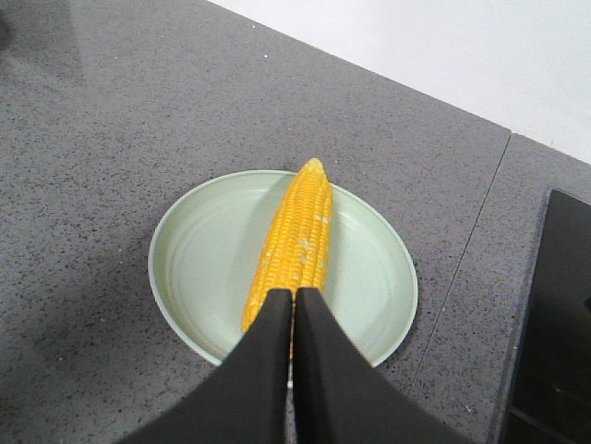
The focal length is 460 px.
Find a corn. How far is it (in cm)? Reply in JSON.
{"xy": [294, 254], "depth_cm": 30.4}
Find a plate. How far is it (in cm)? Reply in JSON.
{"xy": [208, 240], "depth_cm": 35.7}
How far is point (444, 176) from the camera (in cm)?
49.8
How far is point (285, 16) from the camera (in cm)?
67.8
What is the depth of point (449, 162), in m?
0.520
